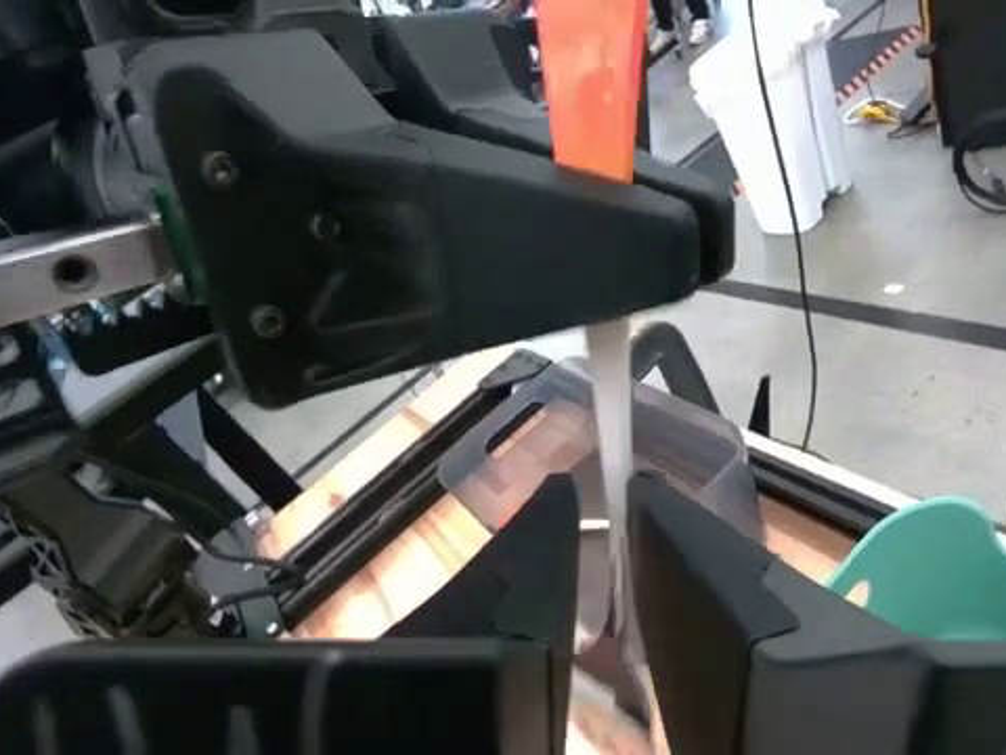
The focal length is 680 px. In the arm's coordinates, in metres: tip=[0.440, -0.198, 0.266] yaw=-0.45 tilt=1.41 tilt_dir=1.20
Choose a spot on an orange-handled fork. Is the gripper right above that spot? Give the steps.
Orange-handled fork: pixel (592, 84)
Where the gripper would land: (609, 495)
Offset right in the picture ≈ 0.023 m (measured parallel to the ground, though from here the point appears left of the landing spot)
Offset up in the picture ≈ 0.012 m
Picture right, in the arm's axes = (cos(yaw), sin(yaw)) = (cos(-0.45), sin(-0.45)) = (0.900, -0.435)
Picture up, in the arm's axes = (-sin(yaw), cos(yaw)) = (0.435, 0.900)
Move = offset right * picture right + offset up * picture up = 0.023 * (0.900, -0.435) + 0.012 * (0.435, 0.900) = (0.026, 0.001) m
Goal = tip + move = (0.440, -0.198) + (0.026, 0.001) = (0.466, -0.197) m
Length of the move = sqrt(0.026^2 + 0.001^2) = 0.026 m
Lined up (within 0.02 m)? 0.026 >= 0.02, so no
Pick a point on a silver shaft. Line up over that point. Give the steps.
Silver shaft: pixel (613, 410)
Where the gripper would land: (609, 495)
Offset right in the picture ≈ 0.006 m
Offset up in the picture ≈ 0.003 m
Picture right, in the arm's axes = (cos(yaw), sin(yaw)) = (cos(-0.45), sin(-0.45)) = (0.900, -0.435)
Picture up, in the arm's axes = (-sin(yaw), cos(yaw)) = (0.435, 0.900)
Move = offset right * picture right + offset up * picture up = 0.006 * (0.900, -0.435) + 0.003 * (0.435, 0.900) = (0.007, 0.000) m
Goal = tip + move = (0.440, -0.198) + (0.007, 0.000) = (0.447, -0.198) m
Length of the move = sqrt(0.007^2 + 0.000^2) = 0.007 m
Lined up already (within 0.02 m)? 0.007 < 0.02, so yes
